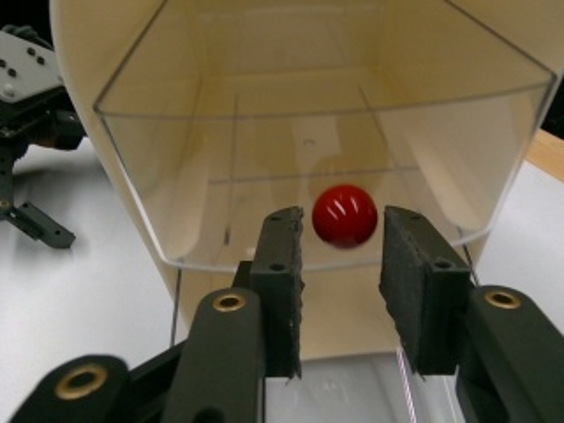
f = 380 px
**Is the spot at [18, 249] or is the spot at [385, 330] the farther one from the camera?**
spot at [18, 249]

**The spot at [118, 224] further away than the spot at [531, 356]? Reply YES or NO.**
YES.

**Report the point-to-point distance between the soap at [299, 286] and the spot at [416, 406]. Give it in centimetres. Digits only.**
Not in view.

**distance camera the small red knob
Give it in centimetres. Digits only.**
10.5

